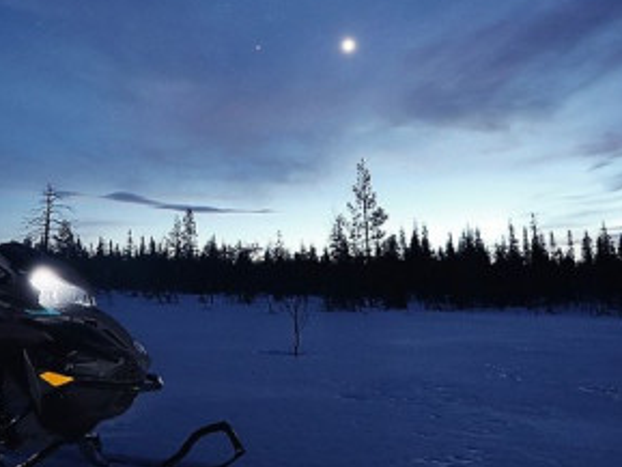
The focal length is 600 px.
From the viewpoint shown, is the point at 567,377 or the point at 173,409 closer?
the point at 173,409

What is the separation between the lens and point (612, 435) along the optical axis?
5111 mm

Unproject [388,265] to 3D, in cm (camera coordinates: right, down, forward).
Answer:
(564, 248, 4537)

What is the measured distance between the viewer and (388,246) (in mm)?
48976

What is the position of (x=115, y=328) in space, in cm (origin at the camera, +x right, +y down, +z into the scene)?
(-90, 43, 266)

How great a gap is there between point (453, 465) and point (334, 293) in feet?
130

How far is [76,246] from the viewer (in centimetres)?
7026

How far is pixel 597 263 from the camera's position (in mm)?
58100

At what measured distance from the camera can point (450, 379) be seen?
320 inches

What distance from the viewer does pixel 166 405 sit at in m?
5.62

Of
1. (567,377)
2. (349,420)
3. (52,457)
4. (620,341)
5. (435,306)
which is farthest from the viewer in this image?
(435,306)

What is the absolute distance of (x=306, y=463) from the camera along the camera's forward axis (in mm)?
3798

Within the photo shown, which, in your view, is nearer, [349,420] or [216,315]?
[349,420]

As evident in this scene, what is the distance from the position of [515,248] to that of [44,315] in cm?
6176

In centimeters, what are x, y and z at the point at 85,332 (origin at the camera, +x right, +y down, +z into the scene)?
(-99, 43, 252)

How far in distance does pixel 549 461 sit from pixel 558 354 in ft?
28.4

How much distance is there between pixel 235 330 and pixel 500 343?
296 inches

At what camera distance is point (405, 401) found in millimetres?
6374

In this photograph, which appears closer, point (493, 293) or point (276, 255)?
point (493, 293)

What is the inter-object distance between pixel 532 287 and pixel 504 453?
5224 centimetres

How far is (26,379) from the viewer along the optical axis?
2513 millimetres

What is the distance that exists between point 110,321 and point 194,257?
2780 inches

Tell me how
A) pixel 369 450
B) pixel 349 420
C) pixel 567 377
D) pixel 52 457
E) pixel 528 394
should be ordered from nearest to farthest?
pixel 52 457 < pixel 369 450 < pixel 349 420 < pixel 528 394 < pixel 567 377
